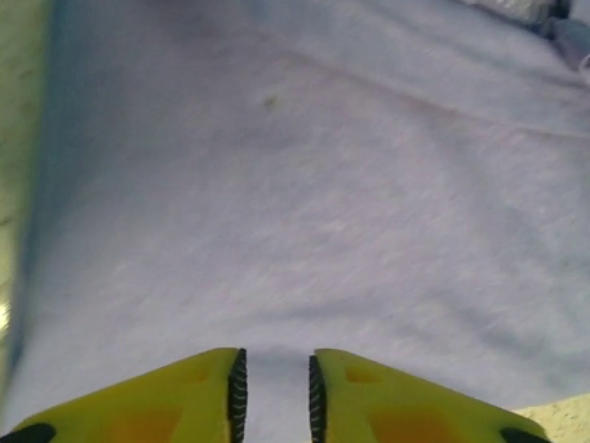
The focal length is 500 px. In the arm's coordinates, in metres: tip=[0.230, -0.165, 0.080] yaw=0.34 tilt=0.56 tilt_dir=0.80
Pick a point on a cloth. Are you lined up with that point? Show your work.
Cloth: at (311, 145)
Going straight down, the gripper lands at: (165, 255)
Offset right in the image ~ 0.051 m
Offset up in the image ~ 0.031 m
Image right, in the arm's axes = (cos(yaw), sin(yaw)) = (cos(0.34), sin(0.34)) = (0.943, 0.333)
Image up, in the arm's axes = (-sin(yaw), cos(yaw)) = (-0.333, 0.943)
Move = offset right * image right + offset up * image up = 0.051 * (0.943, 0.333) + 0.031 * (-0.333, 0.943) = (0.038, 0.046) m
New position = tip + move = (0.230, -0.165) + (0.038, 0.046) = (0.268, -0.119) m
Distance to move = sqrt(0.038**2 + 0.046**2) = 0.060 m
Lined up (within 0.02 m)? 0.060 >= 0.02, so no
